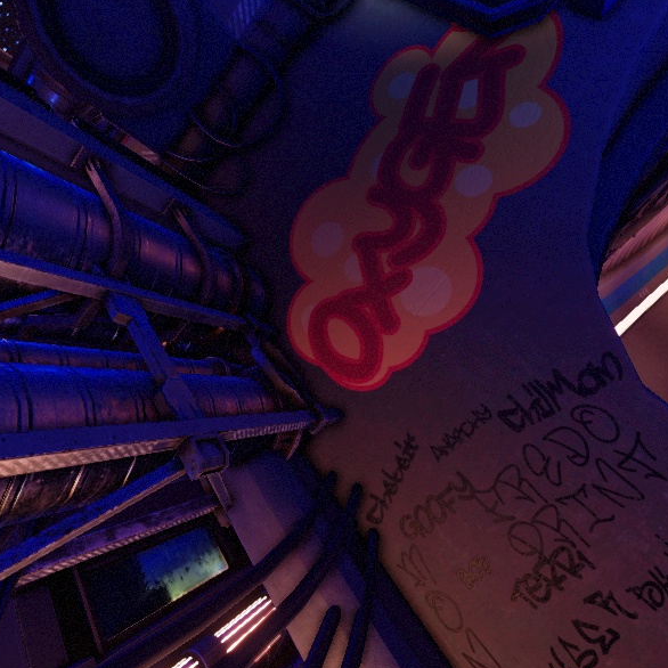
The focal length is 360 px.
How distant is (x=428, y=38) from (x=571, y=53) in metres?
2.55

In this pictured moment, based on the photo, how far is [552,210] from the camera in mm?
5562

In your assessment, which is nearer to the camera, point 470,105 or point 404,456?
point 404,456

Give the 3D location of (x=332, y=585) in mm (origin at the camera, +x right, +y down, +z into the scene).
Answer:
(-27, 3178, 4604)

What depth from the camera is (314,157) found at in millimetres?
7693

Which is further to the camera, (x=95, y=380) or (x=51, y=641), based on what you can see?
(x=51, y=641)

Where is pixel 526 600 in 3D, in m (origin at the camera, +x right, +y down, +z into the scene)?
(2.61, 3.62, 4.99)

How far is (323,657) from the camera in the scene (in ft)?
12.5

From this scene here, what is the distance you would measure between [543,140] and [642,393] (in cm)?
398

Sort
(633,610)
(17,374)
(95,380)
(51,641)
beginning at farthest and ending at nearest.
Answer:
(51,641) > (633,610) > (95,380) > (17,374)

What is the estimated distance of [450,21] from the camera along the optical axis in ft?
20.8

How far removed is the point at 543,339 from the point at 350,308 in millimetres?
3144

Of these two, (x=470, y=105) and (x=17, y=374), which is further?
(x=470, y=105)

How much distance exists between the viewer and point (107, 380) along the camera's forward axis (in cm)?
356

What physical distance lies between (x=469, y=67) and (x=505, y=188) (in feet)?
8.04

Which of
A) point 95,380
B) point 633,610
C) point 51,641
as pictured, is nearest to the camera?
point 95,380

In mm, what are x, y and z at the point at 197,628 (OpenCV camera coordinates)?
(-1130, 2437, 2992)

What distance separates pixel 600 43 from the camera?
561 cm

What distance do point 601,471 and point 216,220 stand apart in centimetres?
753

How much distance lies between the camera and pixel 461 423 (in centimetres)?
568

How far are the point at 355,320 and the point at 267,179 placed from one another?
401 centimetres

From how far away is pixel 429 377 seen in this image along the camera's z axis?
19.7 feet

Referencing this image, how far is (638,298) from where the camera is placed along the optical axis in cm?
3028
